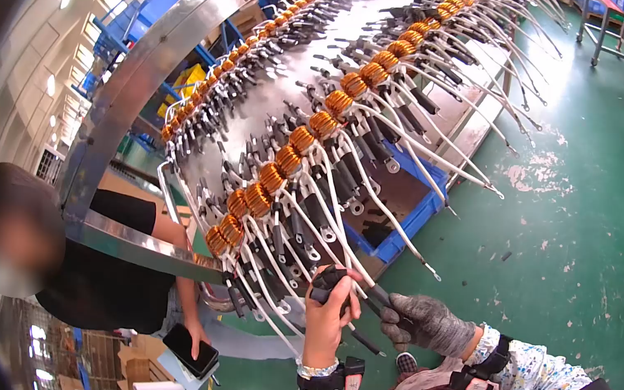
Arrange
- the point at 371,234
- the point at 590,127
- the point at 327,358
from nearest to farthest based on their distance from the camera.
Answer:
the point at 327,358 → the point at 371,234 → the point at 590,127

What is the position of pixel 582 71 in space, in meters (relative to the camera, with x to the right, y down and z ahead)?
(2.414, -1.229, 1.085)

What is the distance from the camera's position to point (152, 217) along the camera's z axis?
1.625ft

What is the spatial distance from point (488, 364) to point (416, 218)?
45.2 cm

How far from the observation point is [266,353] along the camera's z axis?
2.994 feet

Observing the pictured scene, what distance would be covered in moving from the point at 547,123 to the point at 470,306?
4.389 ft

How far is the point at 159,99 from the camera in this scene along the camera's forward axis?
6.721ft

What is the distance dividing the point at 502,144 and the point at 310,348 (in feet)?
5.033

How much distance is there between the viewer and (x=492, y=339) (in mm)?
222

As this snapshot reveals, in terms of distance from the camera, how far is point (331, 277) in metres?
0.314

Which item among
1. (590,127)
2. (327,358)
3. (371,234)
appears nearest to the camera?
(327,358)

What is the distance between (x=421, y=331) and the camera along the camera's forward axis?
0.917 ft

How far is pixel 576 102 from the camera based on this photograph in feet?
3.537

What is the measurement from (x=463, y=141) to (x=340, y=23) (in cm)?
88.5

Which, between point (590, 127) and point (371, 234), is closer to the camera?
point (371, 234)

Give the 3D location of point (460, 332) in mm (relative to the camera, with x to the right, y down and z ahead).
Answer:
(175, 171, 238)

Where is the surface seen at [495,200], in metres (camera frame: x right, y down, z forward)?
(0.955, 0.021, 1.079)

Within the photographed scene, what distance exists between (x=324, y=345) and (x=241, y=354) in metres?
0.857

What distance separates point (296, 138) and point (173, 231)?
407 millimetres

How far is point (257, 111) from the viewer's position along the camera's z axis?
761mm

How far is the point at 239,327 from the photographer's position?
1280mm
